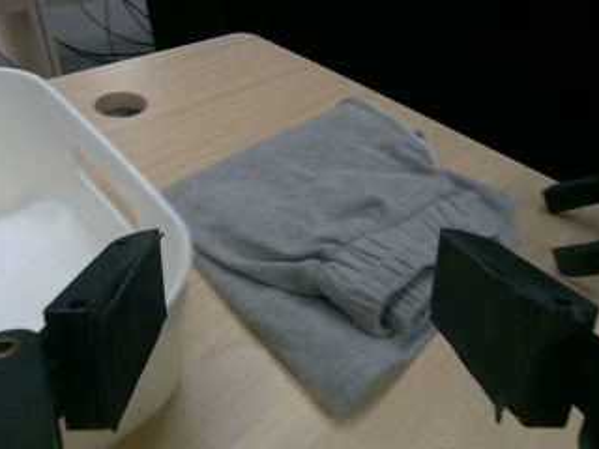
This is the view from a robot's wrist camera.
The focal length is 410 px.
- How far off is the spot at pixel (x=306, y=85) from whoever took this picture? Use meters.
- 0.484 m
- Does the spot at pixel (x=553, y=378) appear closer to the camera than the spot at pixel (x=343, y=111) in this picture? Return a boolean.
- true
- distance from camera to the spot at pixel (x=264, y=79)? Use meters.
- 0.475 m
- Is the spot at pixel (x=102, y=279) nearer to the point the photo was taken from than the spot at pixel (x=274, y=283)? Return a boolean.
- true
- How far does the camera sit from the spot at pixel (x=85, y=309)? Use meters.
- 0.061 m
